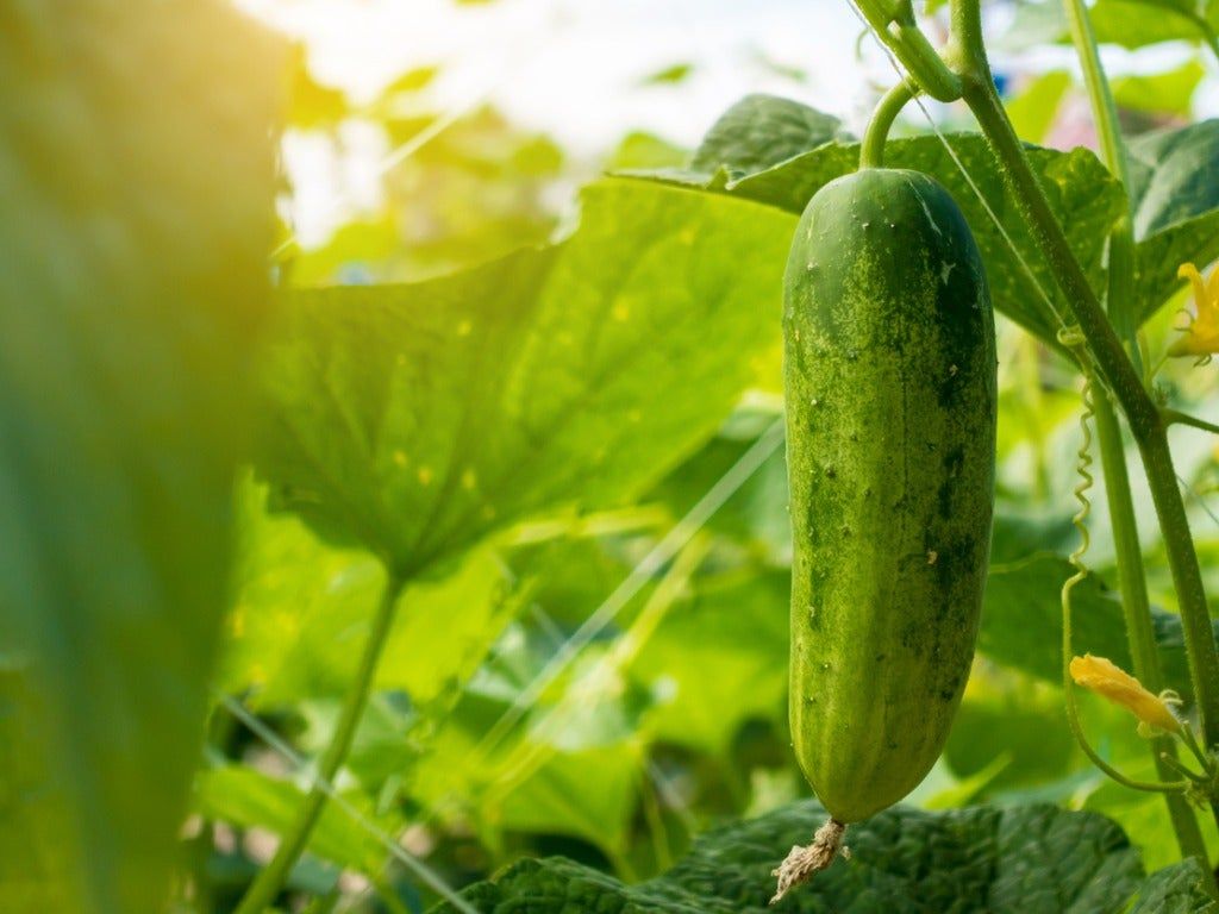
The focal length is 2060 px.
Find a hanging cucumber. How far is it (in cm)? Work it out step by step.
Location: (883, 486)
Edges: (830, 861), (899, 173)
Span in the image = sqrt((899 - 830)^2 + (861 - 173)^2) = 691 px
Physical span: about 14.3 cm
Depth = focal length * physical span / span in the image = 2060 * 14.3 / 691 = 42.6 cm
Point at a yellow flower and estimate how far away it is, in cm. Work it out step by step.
Location: (1124, 692)
Edges: (1071, 658), (1180, 727)
Span in the image = sqrt((1180 - 1071)^2 + (727 - 658)^2) = 129 px
Physical span: about 2.9 cm
Depth = focal length * physical span / span in the image = 2060 * 2.9 / 129 = 46.3 cm
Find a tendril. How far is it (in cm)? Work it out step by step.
Location: (1080, 574)
Edges: (1066, 329), (1113, 778)
Span in the image = sqrt((1113 - 1066)^2 + (778 - 329)^2) = 451 px
Physical span: about 10.9 cm
Depth = focal length * physical span / span in the image = 2060 * 10.9 / 451 = 49.8 cm
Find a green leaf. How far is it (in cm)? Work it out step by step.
Location: (523, 374)
Edges: (270, 480), (782, 261)
Span in the image = sqrt((782 - 270)^2 + (480 - 261)^2) = 557 px
Physical span: about 16.7 cm
Depth = focal length * physical span / span in the image = 2060 * 16.7 / 557 = 61.8 cm
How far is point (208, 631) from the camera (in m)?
0.268
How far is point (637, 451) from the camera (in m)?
0.653
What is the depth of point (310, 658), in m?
0.768
